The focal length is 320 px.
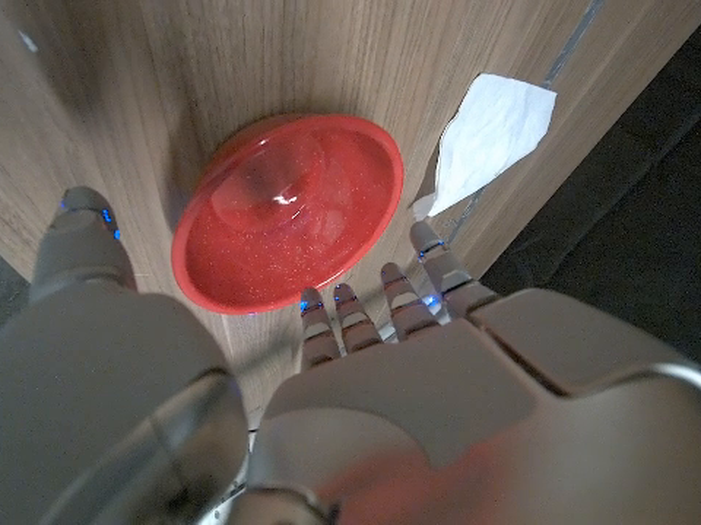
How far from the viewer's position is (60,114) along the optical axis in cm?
14.6

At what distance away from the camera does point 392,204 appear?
24.9 centimetres

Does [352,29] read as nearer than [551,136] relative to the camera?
Yes

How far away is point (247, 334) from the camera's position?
407 millimetres

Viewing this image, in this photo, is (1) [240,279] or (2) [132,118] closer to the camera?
(2) [132,118]

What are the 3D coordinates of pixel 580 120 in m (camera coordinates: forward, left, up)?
(0.459, -0.298, 0.171)

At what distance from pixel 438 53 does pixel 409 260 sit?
295mm

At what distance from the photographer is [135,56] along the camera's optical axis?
147 mm

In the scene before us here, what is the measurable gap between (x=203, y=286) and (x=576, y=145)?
55.4 centimetres

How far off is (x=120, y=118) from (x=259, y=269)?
14.0cm

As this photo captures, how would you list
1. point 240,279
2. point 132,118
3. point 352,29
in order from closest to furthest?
point 132,118 → point 352,29 → point 240,279

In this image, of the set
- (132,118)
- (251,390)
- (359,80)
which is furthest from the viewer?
(251,390)

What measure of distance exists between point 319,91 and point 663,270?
1.990 ft

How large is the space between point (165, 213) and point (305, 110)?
0.379 ft

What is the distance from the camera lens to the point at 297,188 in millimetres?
266

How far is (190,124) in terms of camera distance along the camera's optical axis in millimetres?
182

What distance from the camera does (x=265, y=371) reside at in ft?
1.77

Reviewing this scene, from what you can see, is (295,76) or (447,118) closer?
(295,76)

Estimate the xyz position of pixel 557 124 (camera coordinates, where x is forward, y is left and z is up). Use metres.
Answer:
(0.433, -0.253, 0.157)

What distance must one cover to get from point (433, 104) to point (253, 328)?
303mm

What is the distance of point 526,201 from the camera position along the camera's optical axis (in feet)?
1.94

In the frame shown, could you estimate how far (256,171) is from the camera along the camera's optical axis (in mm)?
230

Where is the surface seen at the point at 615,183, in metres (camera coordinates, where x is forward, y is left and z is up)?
(0.555, -0.413, 0.114)
